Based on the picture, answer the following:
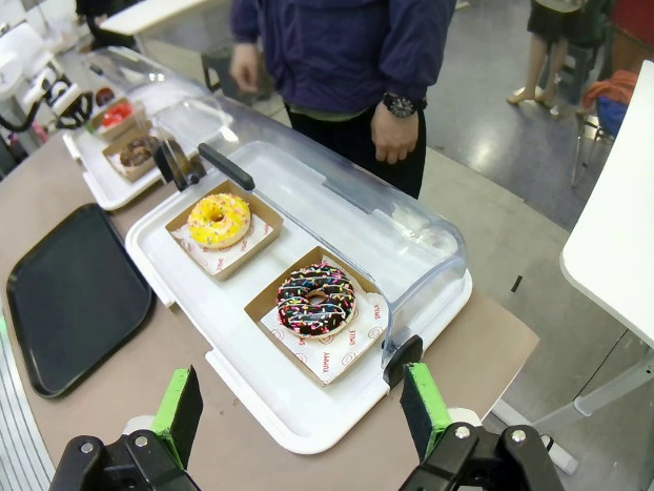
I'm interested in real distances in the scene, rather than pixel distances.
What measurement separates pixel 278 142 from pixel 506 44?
10.269ft

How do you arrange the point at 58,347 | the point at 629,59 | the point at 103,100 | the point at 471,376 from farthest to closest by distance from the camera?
the point at 629,59, the point at 103,100, the point at 58,347, the point at 471,376

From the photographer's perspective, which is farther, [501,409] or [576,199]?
[576,199]

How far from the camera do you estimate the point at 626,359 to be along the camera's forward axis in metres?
1.100

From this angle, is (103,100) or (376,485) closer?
(376,485)

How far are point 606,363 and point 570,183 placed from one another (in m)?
0.980

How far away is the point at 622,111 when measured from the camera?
1.347 m

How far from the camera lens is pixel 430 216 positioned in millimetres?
346

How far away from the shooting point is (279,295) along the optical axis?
449mm

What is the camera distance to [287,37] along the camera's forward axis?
61.8 centimetres

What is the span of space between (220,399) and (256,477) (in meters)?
0.105

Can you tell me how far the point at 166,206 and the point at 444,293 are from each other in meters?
0.449

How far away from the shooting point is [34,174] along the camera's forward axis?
78.6cm

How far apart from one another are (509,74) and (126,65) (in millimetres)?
2567

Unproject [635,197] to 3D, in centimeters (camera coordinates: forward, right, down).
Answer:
(53.0, 56.4, -9.2)

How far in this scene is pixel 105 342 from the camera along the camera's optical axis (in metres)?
0.475

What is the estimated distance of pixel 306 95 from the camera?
2.323 ft

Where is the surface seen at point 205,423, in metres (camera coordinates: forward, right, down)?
(0.399, -0.143, 0.208)

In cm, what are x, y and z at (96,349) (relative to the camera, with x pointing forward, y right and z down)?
(46.8, -33.5, 14.9)

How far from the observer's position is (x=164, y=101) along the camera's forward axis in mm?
506

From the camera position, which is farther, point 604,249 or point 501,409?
point 501,409

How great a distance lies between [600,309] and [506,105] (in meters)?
1.419

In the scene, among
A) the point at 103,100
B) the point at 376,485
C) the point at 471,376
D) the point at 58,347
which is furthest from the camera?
the point at 103,100
